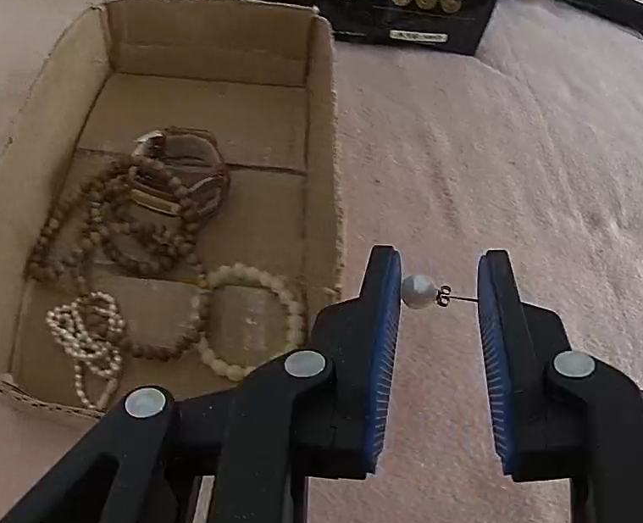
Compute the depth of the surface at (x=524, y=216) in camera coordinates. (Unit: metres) 0.316
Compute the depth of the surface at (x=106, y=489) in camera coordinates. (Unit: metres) 0.068
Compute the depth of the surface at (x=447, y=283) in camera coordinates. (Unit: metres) 0.288
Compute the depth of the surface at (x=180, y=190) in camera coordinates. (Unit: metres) 0.267
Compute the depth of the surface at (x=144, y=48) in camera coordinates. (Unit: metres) 0.335
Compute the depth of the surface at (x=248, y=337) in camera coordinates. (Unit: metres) 0.257
